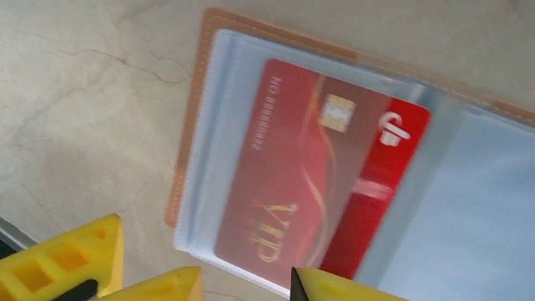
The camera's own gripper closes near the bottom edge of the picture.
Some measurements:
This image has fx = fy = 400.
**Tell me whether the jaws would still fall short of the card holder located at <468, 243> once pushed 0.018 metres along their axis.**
yes

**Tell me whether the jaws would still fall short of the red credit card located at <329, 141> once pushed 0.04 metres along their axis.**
yes

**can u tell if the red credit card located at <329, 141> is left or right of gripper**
right

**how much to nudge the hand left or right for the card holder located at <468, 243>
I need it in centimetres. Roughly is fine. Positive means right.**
7

